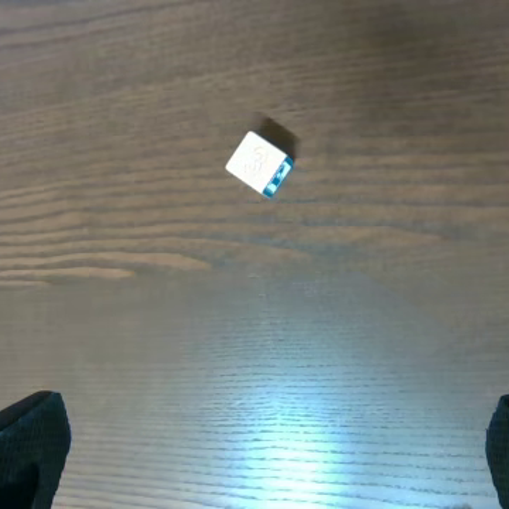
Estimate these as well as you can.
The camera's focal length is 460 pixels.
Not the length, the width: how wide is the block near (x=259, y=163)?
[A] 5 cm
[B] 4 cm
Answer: [B]
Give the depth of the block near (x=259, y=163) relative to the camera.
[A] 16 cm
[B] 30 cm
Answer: [B]
